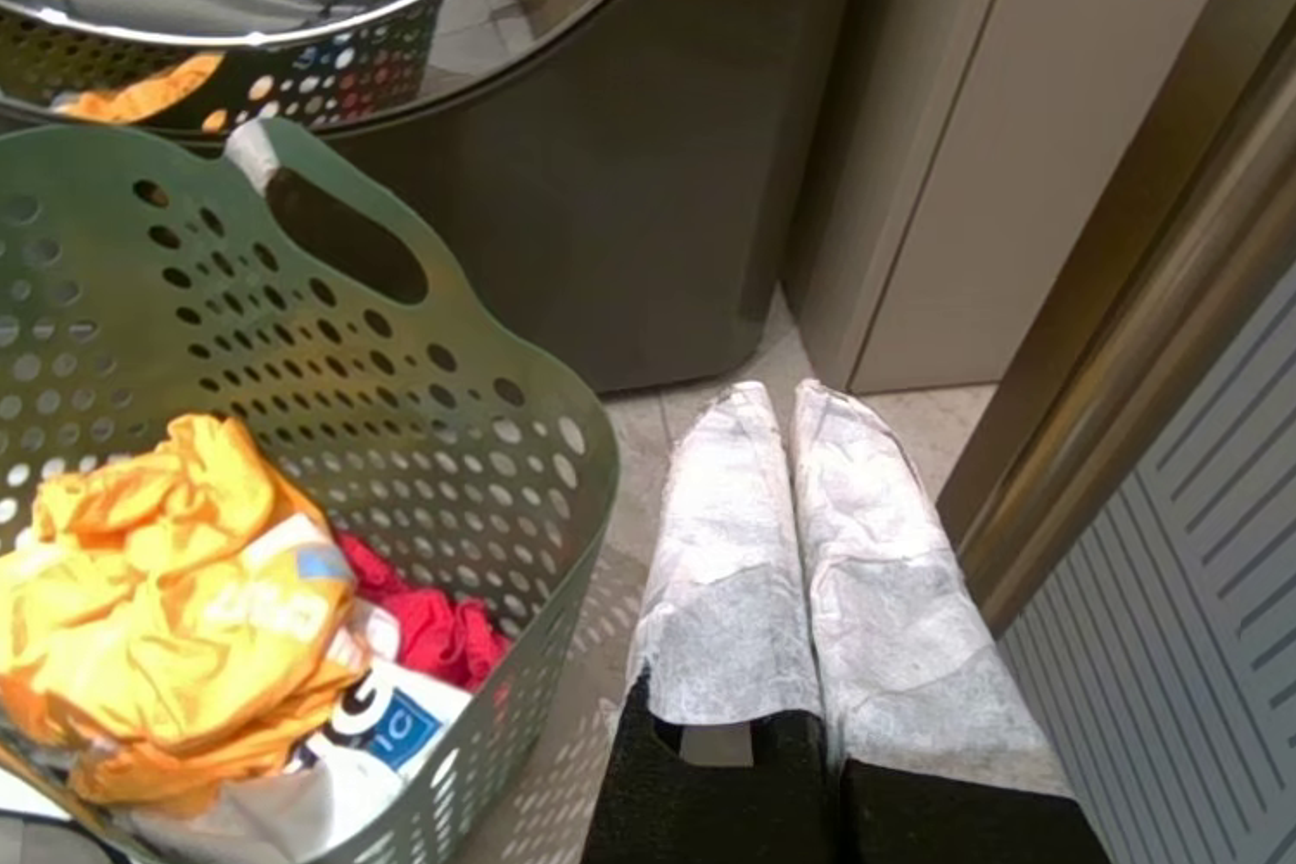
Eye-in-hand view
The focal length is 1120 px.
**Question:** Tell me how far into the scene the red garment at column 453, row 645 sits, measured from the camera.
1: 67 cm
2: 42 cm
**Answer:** 1

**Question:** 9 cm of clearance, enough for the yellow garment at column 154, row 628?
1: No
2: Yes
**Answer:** 1

